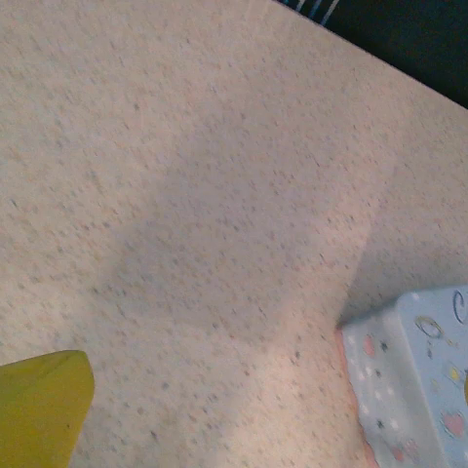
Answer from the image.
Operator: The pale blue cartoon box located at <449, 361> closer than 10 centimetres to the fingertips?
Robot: no
